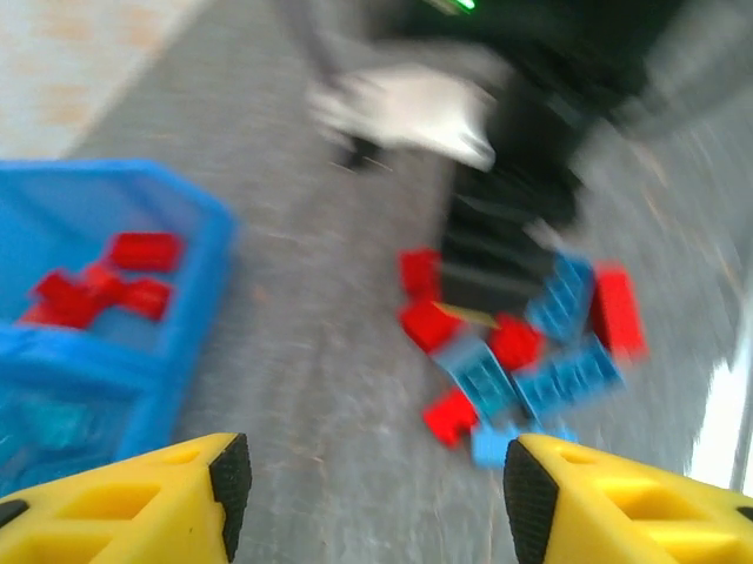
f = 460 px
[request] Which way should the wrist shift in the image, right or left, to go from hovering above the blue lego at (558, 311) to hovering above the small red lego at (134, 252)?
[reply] left
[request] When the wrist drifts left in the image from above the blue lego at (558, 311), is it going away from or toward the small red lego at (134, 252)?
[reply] toward
